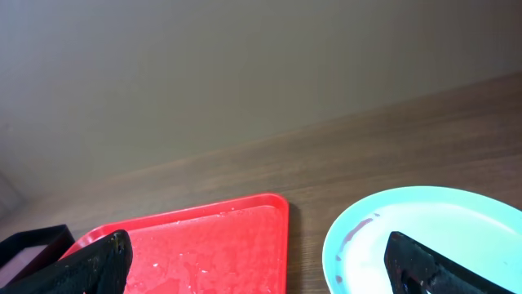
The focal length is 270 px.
In which lateral direction, left or right, does the tray located at (x=209, y=248) sit relative to the gripper?
Left.
Forward gap along the gripper's axis between gripper tips and the plate located at (x=459, y=221) in cm?
14 centimetres.
Is the gripper more to the left than the plate located at (x=459, y=221) is?
Yep.
camera image wise should i go up or down to be aiming at the tray located at (x=209, y=248)
Down.
distance camera the tray located at (x=209, y=248)
(in cm)
37 centimetres.
